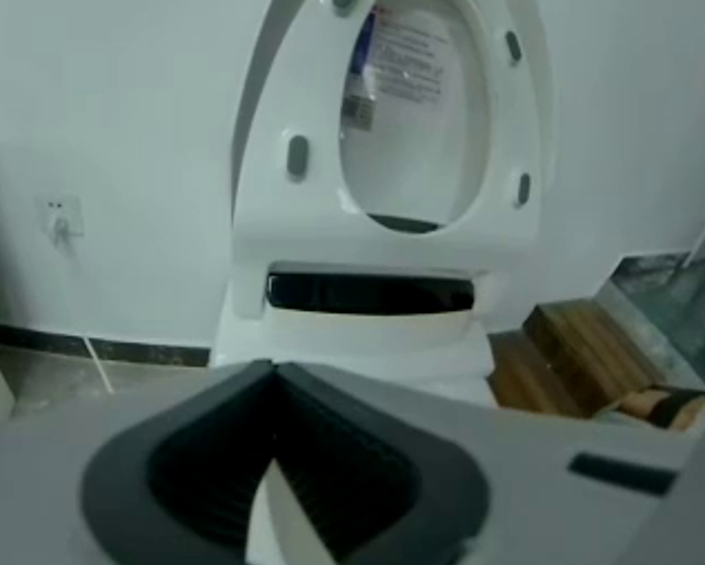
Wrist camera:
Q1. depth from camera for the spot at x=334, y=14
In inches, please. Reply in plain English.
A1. Looking through the camera, the spot at x=334, y=14 is about 10.4 inches away.

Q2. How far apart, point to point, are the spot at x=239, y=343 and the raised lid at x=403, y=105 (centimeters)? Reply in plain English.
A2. The vector from the spot at x=239, y=343 to the raised lid at x=403, y=105 has a length of 36.4 centimeters.

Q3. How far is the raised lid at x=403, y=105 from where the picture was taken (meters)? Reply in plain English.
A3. In camera coordinates, the raised lid at x=403, y=105 has a depth of 0.390 meters.

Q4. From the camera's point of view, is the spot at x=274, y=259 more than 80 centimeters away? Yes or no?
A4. No.

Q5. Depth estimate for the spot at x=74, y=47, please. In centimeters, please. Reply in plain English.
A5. The spot at x=74, y=47 sits 27.7 centimeters from the camera.

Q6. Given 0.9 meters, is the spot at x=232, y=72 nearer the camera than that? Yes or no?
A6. Yes.

